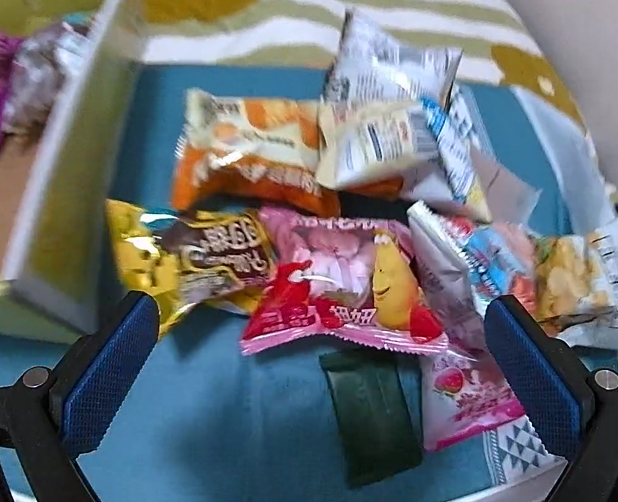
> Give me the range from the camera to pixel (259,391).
Close to 24 centimetres.
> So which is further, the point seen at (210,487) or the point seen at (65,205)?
the point seen at (210,487)
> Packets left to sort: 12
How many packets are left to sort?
12 packets
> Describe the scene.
Several colorful snack packets, including pink, orange, yellow and dark green ones, lie on a blue cloth. Two blue-padded gripper fingers reach in from the lower corners, and part of a box is visible at the left.
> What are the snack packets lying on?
A blue cloth
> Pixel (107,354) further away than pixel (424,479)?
no
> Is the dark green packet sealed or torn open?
It looks sealed
